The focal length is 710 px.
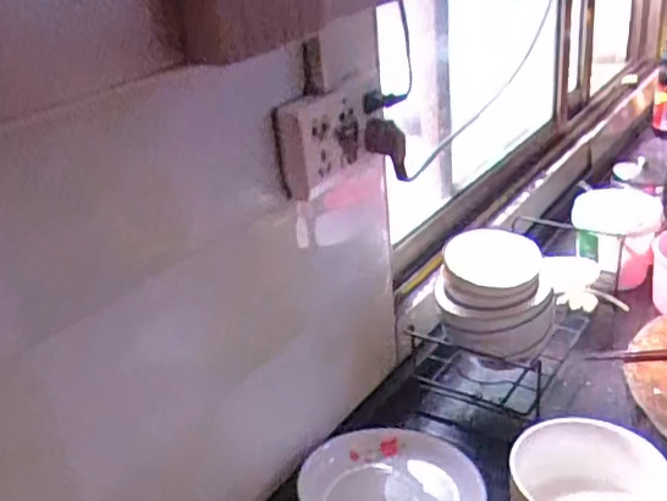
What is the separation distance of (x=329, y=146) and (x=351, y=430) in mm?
313

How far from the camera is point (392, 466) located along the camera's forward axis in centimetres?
76.0

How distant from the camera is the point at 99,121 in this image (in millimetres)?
720

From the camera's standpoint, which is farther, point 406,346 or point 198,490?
point 406,346

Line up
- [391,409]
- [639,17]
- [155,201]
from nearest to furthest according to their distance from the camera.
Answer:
[155,201] < [391,409] < [639,17]

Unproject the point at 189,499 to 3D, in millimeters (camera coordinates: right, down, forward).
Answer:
(-131, 226, 646)

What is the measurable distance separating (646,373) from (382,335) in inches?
12.07

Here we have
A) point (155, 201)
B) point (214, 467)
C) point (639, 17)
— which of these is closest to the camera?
point (214, 467)

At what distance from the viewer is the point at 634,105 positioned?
4.676 feet

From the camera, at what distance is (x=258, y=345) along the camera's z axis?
86.7 centimetres

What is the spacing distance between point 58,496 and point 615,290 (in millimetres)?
757

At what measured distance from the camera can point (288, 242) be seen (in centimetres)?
80.2

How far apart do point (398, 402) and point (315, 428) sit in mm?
113

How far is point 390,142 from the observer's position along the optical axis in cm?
70.0

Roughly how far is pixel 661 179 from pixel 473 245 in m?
0.403

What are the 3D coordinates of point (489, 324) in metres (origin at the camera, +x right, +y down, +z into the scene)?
(0.173, 0.082, 0.790)

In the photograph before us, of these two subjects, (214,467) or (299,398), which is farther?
(299,398)

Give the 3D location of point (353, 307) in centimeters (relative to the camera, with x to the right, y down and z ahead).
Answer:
(2.5, 7.0, 87.4)

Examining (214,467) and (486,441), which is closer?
(214,467)

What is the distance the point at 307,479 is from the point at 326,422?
0.188 metres

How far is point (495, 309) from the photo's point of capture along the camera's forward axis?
2.553 ft

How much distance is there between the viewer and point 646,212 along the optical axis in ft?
3.395

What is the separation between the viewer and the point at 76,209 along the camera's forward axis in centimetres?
80.1
